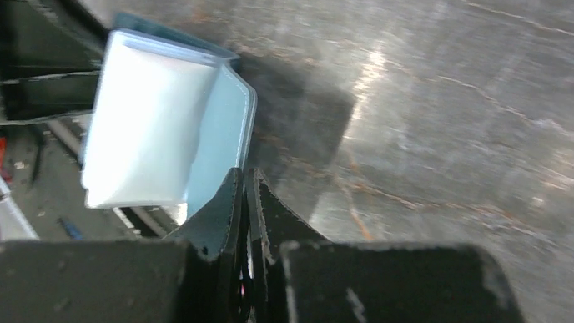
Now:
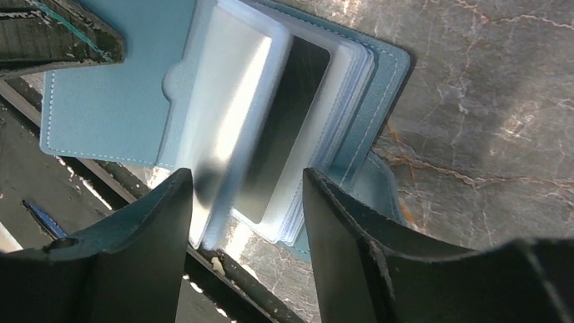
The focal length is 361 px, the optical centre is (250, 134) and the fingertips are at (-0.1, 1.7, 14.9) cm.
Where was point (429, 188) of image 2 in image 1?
[381, 211]
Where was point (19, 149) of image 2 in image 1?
[61, 174]
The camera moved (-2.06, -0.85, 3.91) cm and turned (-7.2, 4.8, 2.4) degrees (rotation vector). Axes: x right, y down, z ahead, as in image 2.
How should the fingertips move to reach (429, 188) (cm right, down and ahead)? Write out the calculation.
Match in image 1: (381, 211)
Lens distortion: small
Without the rotation = (381, 211) rotated by (7.2, -4.8, -2.4) degrees = (348, 159)
Parallax in x = 348 - 429 = -81 px
Pixels from centre = 348 - 250 = 98 px
Depth = (focal length * move right - pixels from centre * move ahead) / parallax = (361 * (-2.06) - 98 * 3.91) / (-81) = (-743.66 - 383.18) / (-81) = -1126.84 / (-81) = 13.9 cm
Right of the camera = (x - centre x) * depth / focal length = (429 - 250) * 13.9 / 361 = 6.9 cm
Down from the camera = (y - centre y) * depth / focal length = (188 - 134) * 13.9 / 361 = 2.1 cm
From the fingertips = (right, down, depth) - fingertips = (6.9, 2.1, 13.9) - (-0.1, 1.7, 14.9) = (7.0, 0.4, -1.0) cm
Between the fingers? no
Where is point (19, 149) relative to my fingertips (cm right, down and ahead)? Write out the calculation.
Match in image 1: (61, 174)
Lens distortion: small
Without the rotation = (61, 174) rotated by (7.2, -4.8, -2.4) degrees = (23, 138)
Parallax in y = 138 - 149 = -11 px
Pixels from centre = 138 - 134 = 4 px
Depth = (focal length * move down - pixels from centre * move ahead) / parallax = (361 * (-0.85) - 4 * 3.91) / (-11) = (-306.85 - 15.64) / (-11) = -322.49 / (-11) = 29.3 cm
Right of the camera ~ -18.9 cm
Down from the camera ~ 1.3 cm
From the fingertips = (right, down, depth) - fingertips = (-18.9, 1.3, 29.3) - (-0.1, 1.7, 14.9) = (-18.8, -0.4, 14.4) cm
Between the fingers? no
